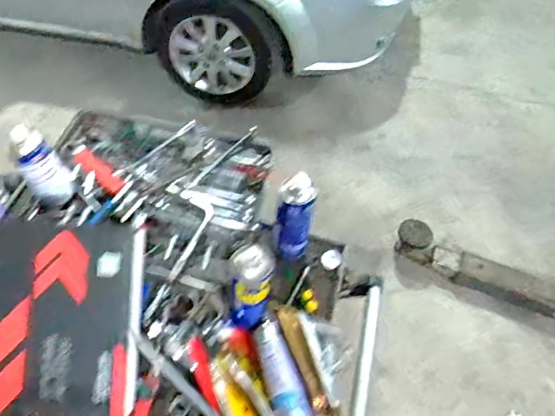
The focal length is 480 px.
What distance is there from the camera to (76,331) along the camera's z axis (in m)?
0.636

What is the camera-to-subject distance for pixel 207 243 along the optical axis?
2.940 feet

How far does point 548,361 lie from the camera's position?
155.0 cm

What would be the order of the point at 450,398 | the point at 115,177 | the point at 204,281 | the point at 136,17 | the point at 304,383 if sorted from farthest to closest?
1. the point at 136,17
2. the point at 450,398
3. the point at 115,177
4. the point at 204,281
5. the point at 304,383

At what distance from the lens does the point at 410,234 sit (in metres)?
1.781

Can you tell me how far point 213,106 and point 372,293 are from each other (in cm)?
173.6

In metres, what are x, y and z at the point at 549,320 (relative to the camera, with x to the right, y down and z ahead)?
(0.938, 0.389, 1.848)

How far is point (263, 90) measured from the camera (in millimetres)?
2317

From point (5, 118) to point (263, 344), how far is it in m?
2.078

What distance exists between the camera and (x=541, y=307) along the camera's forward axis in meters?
1.832

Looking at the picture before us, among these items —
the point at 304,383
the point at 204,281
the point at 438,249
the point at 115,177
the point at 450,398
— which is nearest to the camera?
the point at 304,383

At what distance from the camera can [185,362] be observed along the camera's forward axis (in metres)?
0.720

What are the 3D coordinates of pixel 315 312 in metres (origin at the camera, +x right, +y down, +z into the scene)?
(0.061, 0.181, 0.858)

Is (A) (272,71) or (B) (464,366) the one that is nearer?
(B) (464,366)

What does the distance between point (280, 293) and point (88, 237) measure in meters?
0.379

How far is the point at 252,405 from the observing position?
71.3cm

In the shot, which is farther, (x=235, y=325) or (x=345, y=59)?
(x=345, y=59)

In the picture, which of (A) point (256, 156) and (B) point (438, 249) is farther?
(B) point (438, 249)

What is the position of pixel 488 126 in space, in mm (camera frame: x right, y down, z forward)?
(956, -381, 2349)

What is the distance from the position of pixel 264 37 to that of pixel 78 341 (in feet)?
5.869

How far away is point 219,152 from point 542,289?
131.2 cm

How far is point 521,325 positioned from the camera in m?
1.913

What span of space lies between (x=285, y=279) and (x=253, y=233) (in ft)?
0.350
